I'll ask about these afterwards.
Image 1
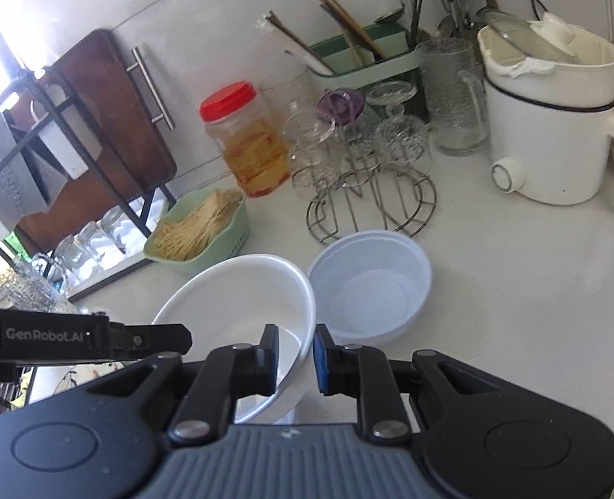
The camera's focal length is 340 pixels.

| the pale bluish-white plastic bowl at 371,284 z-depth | 34.6 centimeters. |
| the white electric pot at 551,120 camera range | 24.6 centimeters. |
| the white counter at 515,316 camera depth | 26.3 centimeters. |
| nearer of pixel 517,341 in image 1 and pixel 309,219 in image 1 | Pixel 517,341 in image 1. |
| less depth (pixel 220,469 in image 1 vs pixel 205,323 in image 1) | Pixel 220,469 in image 1. |
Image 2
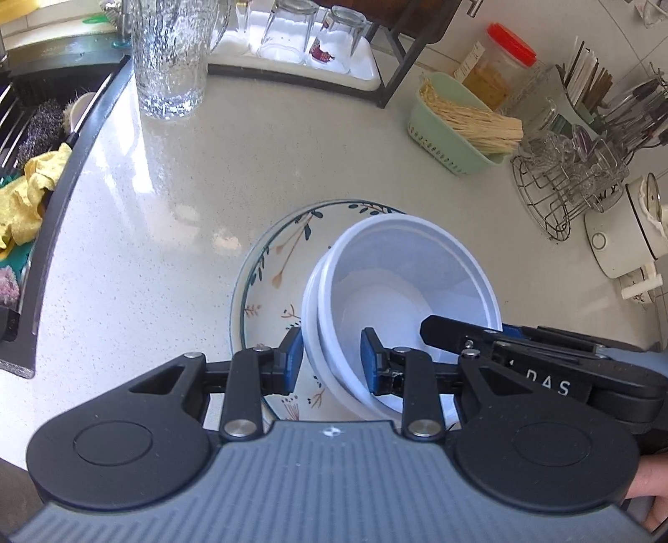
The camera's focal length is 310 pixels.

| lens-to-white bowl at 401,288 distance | 19.3 centimeters. |
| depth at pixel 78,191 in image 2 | 20.4 centimeters. |
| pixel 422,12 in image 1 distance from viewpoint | 41.8 centimeters. |
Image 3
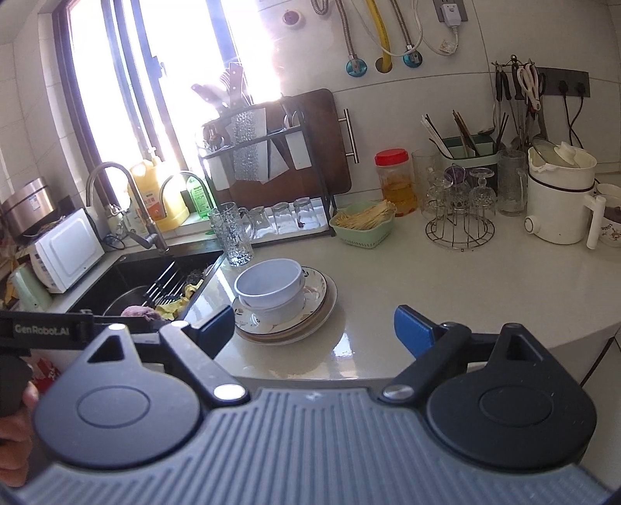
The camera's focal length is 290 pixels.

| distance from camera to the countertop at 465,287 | 46.3 centimeters. |
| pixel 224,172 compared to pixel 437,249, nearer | Pixel 437,249. |
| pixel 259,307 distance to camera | 44.8 centimeters. |
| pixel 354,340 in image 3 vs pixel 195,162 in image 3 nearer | Pixel 354,340 in image 3. |
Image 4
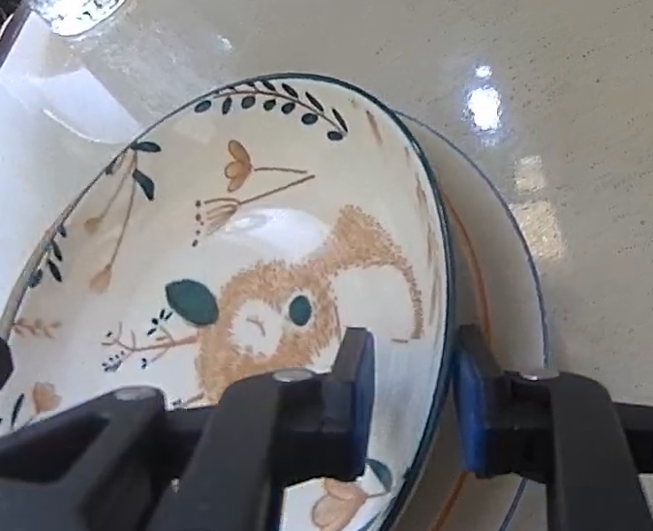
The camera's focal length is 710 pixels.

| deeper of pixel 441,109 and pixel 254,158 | Pixel 441,109. |
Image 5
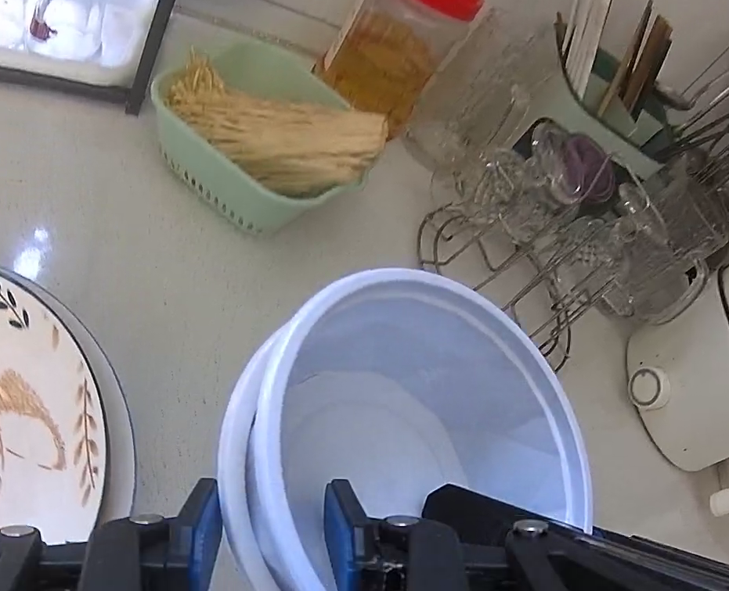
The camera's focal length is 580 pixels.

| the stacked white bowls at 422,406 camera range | 20.0 centimeters. |
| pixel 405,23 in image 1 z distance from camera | 42.6 centimeters. |
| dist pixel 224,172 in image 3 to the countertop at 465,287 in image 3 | 62.7 centimeters. |
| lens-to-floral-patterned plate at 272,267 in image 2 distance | 20.1 centimeters. |
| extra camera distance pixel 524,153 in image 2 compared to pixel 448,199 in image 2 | 9.0 centimeters. |
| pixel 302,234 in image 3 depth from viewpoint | 77.5 centimeters. |
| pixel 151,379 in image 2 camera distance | 7.4 centimeters. |
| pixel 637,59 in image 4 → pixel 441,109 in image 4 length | 7.9 centimeters. |
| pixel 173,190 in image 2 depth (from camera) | 23.7 centimeters. |
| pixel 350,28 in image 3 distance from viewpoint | 60.8 centimeters. |
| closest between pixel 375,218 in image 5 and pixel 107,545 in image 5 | Pixel 107,545 in image 5. |
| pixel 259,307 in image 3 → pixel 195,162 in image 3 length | 81.8 centimeters. |
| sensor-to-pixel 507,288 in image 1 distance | 28.4 centimeters. |
